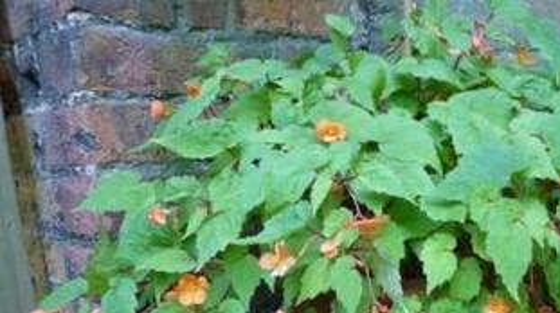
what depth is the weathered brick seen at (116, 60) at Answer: about 4.8 feet
